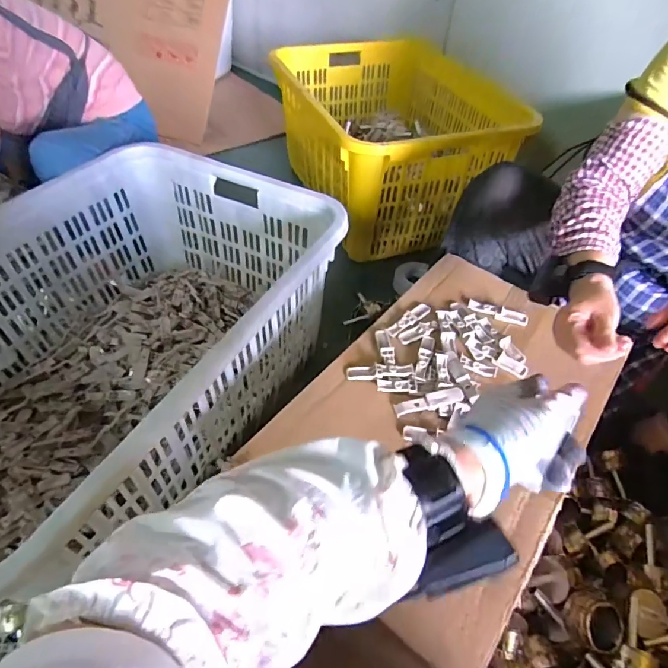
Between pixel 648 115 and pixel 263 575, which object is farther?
pixel 648 115

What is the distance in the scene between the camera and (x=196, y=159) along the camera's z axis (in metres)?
1.013

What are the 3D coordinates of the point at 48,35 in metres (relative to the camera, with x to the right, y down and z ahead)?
(-0.647, -0.676, 1.012)

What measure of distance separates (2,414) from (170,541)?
0.849 metres

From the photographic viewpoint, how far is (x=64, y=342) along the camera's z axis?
1.034 meters

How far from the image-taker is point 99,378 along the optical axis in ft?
3.230

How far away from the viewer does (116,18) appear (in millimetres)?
1908

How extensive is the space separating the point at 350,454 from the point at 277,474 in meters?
0.057

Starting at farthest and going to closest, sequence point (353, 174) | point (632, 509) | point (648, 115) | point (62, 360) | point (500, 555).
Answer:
point (353, 174)
point (62, 360)
point (632, 509)
point (648, 115)
point (500, 555)

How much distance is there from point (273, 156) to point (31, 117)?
2.881 feet

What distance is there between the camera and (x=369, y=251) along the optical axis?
4.611 feet

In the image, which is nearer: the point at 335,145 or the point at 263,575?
the point at 263,575

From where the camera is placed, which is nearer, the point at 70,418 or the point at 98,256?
the point at 70,418

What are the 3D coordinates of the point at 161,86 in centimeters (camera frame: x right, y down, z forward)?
(-72.3, -103.7, 187.3)

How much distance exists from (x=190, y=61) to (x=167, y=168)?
42.84 inches

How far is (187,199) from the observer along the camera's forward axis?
108.0cm

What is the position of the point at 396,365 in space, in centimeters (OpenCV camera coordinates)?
(9.7, 4.9, 69.1)

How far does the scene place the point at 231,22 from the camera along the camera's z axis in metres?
2.369

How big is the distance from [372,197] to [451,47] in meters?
0.892

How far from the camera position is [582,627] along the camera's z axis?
60.2 cm

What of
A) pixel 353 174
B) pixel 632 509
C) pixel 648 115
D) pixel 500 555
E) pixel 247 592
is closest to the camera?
pixel 247 592

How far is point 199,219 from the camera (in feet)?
3.642

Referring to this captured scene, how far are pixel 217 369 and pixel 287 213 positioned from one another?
43.7cm
